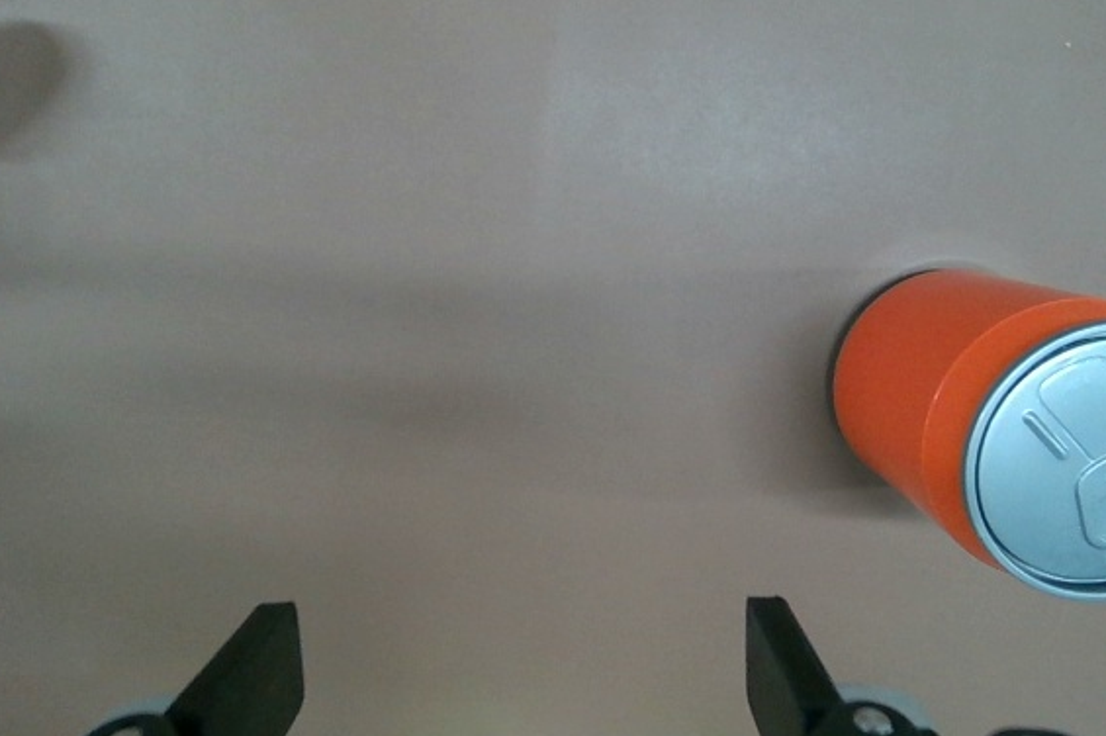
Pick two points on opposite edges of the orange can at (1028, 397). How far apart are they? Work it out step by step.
True size ≈ 17.1 cm
Edges: (993, 564), (1051, 288)
Size in pixels = √((1051 − 993)² + (564 − 288)²) = 282 px
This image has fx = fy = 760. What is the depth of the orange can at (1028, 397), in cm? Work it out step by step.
Depth = focal length × true size ÷ size in pixels = 760 × 17.1 ÷ 282 = 46.1 cm
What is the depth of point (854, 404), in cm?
57.4
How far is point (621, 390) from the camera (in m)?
0.63
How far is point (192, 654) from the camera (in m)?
0.68
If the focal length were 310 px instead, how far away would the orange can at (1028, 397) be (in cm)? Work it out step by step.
Depth = focal length × true size ÷ size in pixels = 310 × 17.1 ÷ 282 = 18.8 cm
